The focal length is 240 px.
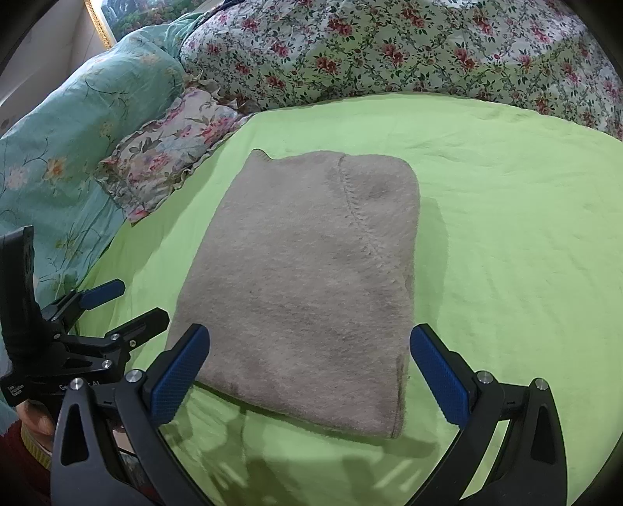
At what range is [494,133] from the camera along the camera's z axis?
26.1 cm

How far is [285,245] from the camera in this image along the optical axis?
20.5 cm

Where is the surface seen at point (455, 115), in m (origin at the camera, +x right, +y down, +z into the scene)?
(0.255, -0.246, 0.306)

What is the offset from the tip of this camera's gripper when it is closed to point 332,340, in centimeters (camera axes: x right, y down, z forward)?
(1.5, 2.1, 2.9)

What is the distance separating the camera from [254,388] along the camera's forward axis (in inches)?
6.06

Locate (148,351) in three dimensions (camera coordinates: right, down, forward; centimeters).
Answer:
(-21.6, 12.7, 25.2)

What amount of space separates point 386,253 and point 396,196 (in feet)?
0.224

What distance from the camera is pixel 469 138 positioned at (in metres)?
0.275

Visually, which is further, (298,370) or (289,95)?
(289,95)

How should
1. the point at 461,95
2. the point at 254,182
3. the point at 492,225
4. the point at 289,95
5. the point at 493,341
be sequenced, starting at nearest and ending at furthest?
1. the point at 493,341
2. the point at 492,225
3. the point at 254,182
4. the point at 461,95
5. the point at 289,95

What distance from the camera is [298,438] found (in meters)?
0.151

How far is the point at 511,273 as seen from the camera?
0.551 ft

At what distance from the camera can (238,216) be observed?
0.246m

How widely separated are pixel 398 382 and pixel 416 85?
1.709 ft

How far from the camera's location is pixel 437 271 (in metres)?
0.204

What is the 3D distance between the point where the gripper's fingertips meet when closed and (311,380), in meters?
0.050

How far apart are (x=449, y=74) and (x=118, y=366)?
1.977 feet

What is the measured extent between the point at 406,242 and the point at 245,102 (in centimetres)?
62.1

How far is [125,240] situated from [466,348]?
677mm

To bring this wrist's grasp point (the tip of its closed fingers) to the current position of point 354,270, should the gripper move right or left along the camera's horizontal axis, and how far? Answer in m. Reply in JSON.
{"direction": "right", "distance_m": 0.033}

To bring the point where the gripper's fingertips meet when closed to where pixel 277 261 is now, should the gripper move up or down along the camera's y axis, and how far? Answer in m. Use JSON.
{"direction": "up", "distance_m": 0.032}

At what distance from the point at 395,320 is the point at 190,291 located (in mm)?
189

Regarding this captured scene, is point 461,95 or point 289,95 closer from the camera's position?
point 461,95

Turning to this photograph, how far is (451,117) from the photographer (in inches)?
12.11

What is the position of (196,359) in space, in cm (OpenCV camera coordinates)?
(-4.7, 4.3, 8.7)

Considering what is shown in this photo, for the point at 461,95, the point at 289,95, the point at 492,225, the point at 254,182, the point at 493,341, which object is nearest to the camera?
the point at 493,341

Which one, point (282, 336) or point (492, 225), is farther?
point (492, 225)
